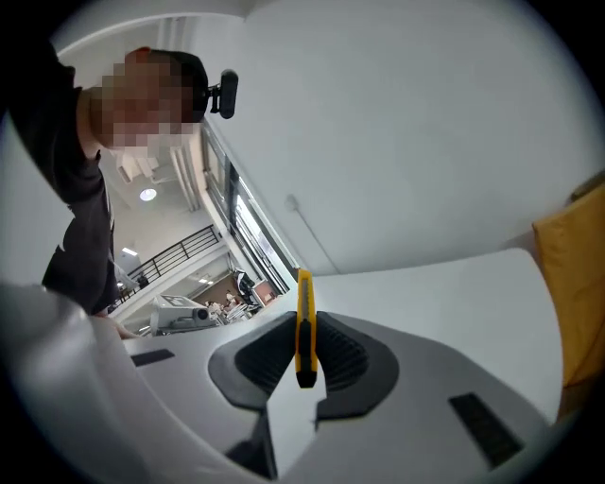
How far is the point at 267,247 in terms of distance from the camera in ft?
8.089

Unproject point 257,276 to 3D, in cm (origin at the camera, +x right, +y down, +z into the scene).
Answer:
(-137.0, 106.4, 405.7)

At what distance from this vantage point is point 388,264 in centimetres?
59.6

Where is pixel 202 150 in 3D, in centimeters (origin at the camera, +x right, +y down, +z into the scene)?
(-247.1, -221.1, 270.8)

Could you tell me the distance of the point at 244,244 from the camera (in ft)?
11.130

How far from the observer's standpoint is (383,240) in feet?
1.851

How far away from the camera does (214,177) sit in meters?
3.240

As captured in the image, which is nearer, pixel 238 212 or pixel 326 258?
pixel 326 258

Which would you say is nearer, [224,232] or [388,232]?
[388,232]

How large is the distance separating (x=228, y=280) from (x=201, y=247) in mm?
2366

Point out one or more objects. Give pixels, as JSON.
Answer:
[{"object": "yellow utility knife", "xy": [302, 324]}]

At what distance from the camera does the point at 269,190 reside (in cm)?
100.6

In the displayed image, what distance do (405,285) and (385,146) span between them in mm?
436

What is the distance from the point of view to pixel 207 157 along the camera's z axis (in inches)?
114.24

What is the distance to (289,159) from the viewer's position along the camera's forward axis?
713 millimetres

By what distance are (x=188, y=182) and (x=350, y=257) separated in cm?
477.8

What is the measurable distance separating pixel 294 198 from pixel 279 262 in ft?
5.622

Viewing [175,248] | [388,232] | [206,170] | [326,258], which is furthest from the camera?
[175,248]
